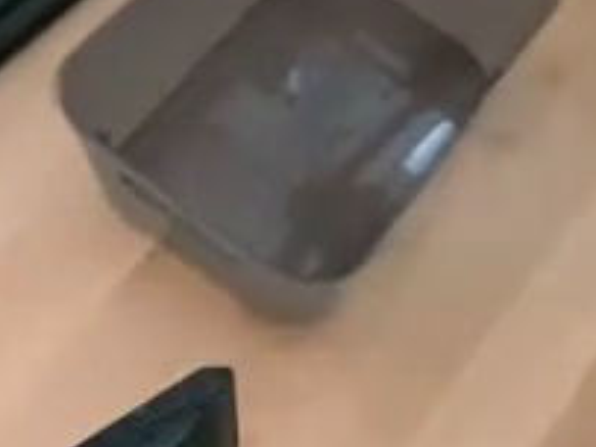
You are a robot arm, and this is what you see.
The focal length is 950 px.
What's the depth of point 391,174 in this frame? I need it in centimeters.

About 45.3 cm

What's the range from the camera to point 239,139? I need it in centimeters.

About 45.4 cm

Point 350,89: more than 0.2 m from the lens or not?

Yep

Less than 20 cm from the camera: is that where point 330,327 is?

Nope

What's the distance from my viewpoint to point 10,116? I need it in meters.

About 0.448 m

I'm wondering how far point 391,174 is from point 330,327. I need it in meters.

About 0.081 m

